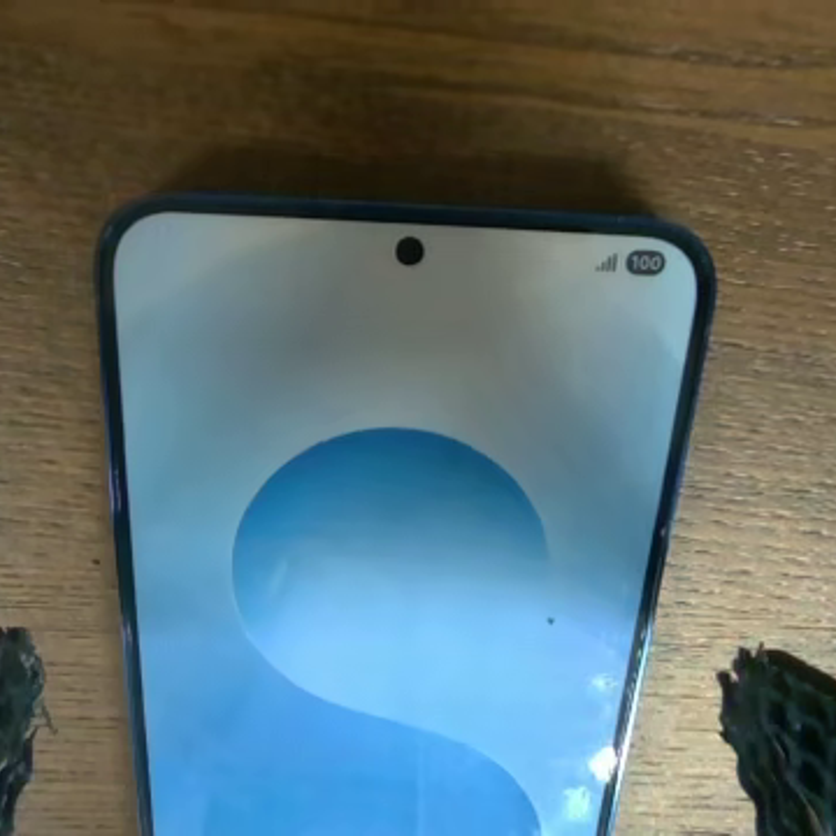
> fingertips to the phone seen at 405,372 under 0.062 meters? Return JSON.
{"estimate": true}
